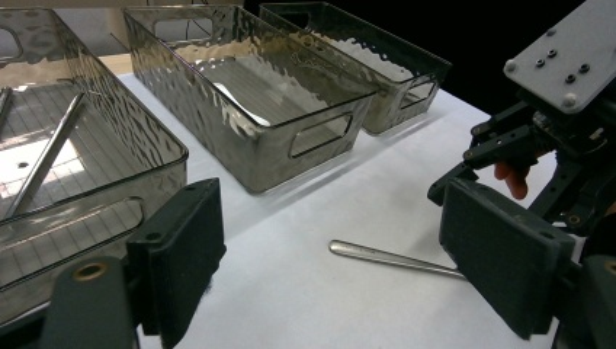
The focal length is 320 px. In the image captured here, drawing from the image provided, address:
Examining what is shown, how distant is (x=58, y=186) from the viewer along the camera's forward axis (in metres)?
0.25

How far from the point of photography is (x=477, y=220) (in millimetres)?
81

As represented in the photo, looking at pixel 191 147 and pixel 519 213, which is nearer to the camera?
pixel 519 213

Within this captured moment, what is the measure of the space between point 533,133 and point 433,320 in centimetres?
15.4

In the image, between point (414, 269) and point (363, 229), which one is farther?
point (363, 229)

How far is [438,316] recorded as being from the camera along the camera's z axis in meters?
0.24

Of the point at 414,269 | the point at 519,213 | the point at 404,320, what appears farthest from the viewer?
the point at 414,269

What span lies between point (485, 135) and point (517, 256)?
212 mm

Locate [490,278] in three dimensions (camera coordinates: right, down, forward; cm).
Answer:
(4.5, 2.6, 7.8)

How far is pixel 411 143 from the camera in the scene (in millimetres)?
415

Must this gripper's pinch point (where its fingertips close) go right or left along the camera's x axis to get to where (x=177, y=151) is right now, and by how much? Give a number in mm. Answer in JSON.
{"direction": "left", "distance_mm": 96}

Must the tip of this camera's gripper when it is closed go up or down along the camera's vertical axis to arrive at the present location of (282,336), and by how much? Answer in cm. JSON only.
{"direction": "down", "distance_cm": 9.7}

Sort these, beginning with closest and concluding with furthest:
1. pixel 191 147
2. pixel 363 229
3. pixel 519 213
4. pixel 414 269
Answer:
pixel 519 213, pixel 414 269, pixel 363 229, pixel 191 147

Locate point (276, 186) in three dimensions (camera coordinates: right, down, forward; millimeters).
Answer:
(-30, 11, 303)

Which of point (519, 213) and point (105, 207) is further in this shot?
point (105, 207)

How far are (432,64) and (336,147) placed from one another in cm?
23.7

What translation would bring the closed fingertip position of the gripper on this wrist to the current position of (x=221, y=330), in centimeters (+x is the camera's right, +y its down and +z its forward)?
(-6.4, 9.1, 8.5)

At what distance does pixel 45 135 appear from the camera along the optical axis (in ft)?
0.93

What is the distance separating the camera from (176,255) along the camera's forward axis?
70 mm

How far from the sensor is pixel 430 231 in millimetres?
302

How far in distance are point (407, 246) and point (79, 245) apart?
0.841 ft

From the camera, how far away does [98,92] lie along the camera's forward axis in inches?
11.46

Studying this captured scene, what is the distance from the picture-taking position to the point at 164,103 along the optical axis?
1.163 ft

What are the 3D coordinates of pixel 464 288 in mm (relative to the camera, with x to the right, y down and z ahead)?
(130, 95, 261)

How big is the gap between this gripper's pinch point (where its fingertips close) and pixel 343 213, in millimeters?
186

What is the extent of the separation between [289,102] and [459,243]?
0.36 m

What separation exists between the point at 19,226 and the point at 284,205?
7.13 inches
